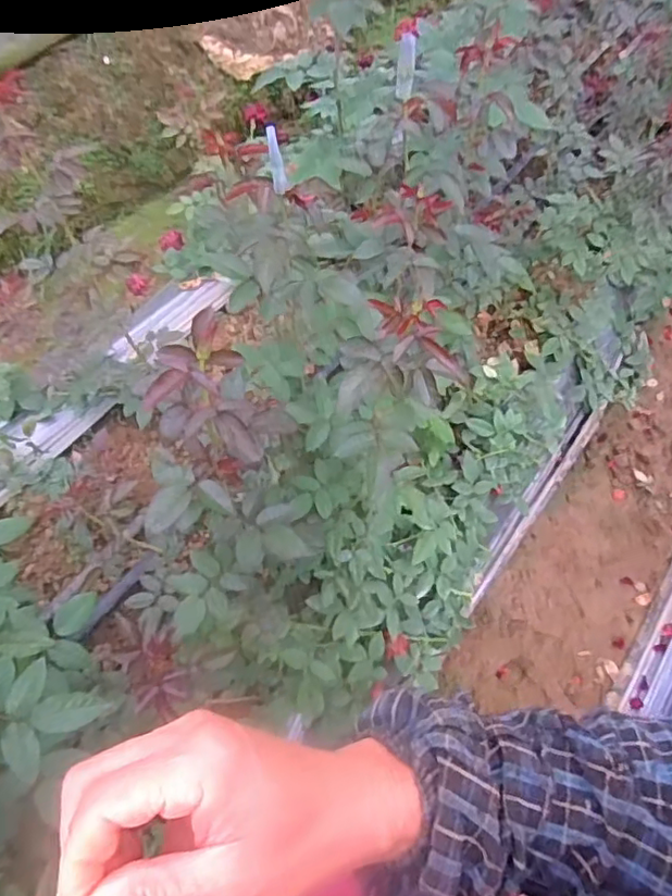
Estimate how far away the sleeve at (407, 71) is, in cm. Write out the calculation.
Edges: (408, 32), (402, 101)
True size ≈ 7.1 cm
Size in pixels = sqrt((408 - 402)^2 + (101 - 32)^2) = 69 px
Focal length ≈ 640 px
Distance from the camera = focal length * true size / size in pixels = 640 * 7.1 / 69 = 65.9 cm
